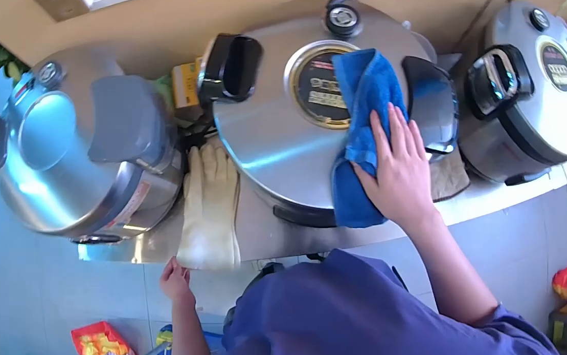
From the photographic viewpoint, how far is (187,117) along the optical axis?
2.542ft

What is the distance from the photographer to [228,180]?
78.2 cm

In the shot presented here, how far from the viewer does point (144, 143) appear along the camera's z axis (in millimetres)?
484

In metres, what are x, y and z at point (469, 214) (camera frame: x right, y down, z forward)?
(0.800, 0.190, 1.187)

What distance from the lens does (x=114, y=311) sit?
149.6 cm

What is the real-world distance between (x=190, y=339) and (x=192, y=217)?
1.015ft

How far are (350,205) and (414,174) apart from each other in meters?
0.102

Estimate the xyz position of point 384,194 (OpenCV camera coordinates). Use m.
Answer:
(0.137, 0.027, 0.416)

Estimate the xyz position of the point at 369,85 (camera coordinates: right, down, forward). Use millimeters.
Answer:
(135, -137, 463)

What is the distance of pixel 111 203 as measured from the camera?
1.590 ft

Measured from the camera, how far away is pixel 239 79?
0.536 m

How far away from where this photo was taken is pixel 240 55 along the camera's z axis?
0.534 metres

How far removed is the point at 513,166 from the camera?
70.0 centimetres

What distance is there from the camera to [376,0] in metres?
0.609
